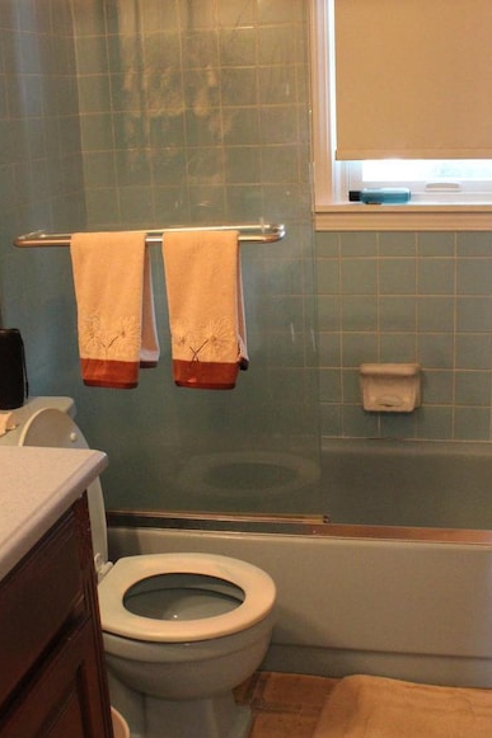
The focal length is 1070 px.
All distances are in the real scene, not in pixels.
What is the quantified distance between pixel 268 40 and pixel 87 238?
616 millimetres

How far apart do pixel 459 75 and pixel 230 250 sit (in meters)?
1.04

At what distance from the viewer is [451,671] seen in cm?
256

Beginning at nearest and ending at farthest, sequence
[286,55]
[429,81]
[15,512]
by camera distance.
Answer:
[15,512] → [286,55] → [429,81]

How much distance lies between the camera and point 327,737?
239 cm

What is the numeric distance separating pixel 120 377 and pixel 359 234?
102 centimetres

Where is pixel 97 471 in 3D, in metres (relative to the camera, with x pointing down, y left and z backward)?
(0.16, 0.23, -1.62)

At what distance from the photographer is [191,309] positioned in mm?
2452

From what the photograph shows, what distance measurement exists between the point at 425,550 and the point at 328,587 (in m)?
0.26

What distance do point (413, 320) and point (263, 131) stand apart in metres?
0.95

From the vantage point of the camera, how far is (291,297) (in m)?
2.54

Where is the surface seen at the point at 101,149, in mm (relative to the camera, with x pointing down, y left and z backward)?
(-527, 347, -2580)

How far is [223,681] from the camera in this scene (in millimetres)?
2223

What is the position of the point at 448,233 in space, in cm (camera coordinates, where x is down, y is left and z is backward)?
(-40, -59, -313)

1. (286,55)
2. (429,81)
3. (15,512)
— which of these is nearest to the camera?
(15,512)

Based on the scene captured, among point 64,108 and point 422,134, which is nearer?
point 64,108

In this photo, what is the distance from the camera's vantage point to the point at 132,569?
2.43 meters

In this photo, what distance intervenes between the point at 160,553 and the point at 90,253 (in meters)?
0.77

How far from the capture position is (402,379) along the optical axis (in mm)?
3195

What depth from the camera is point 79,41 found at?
255 centimetres

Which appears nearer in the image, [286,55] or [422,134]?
[286,55]

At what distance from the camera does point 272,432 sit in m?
2.65
